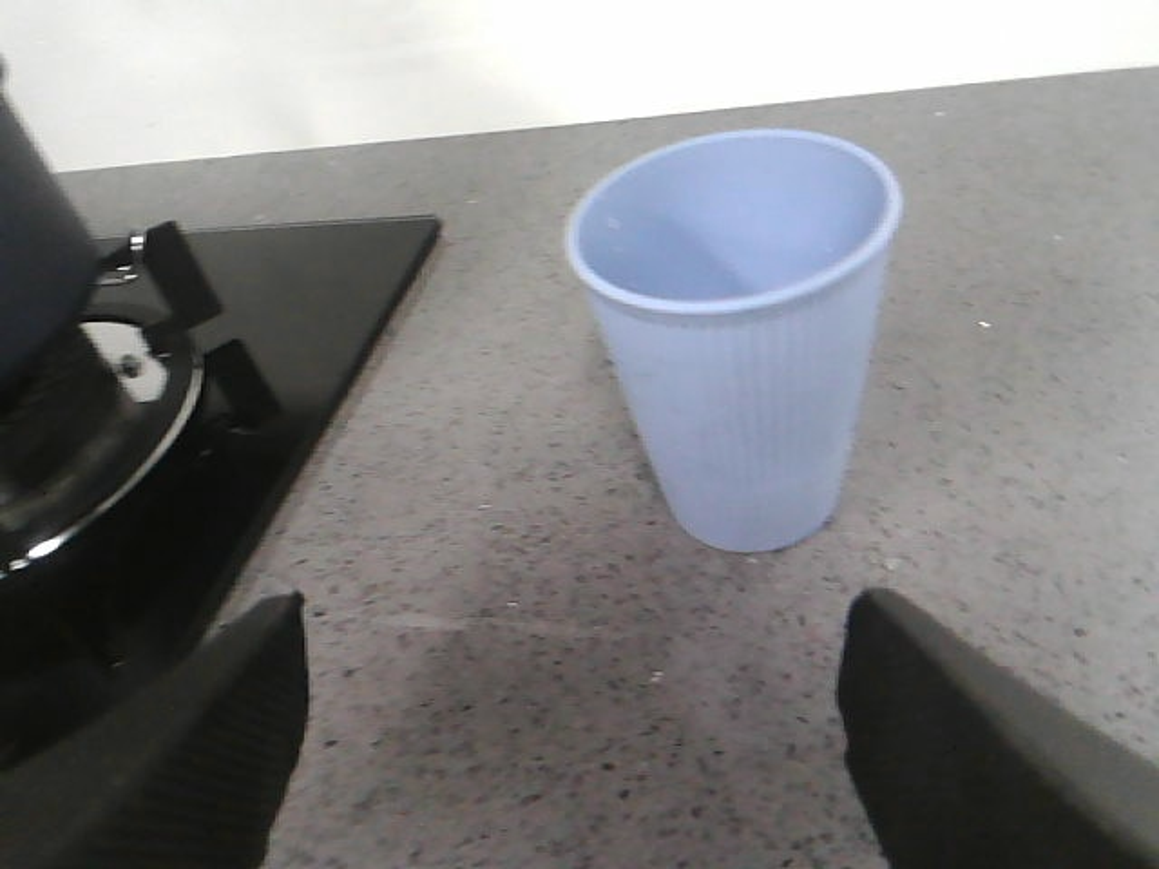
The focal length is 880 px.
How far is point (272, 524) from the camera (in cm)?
32.8
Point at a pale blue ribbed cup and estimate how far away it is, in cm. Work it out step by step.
Location: (730, 252)
Edges: (672, 512), (753, 131)
Span in the image = sqrt((753 - 672)**2 + (512 - 131)**2) = 390 px
Physical span ~ 11.5 cm
Distance from the camera = focal length * physical span / span in the image = 880 * 11.5 / 390 = 25.9 cm
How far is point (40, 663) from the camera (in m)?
0.292
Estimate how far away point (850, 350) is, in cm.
21.2
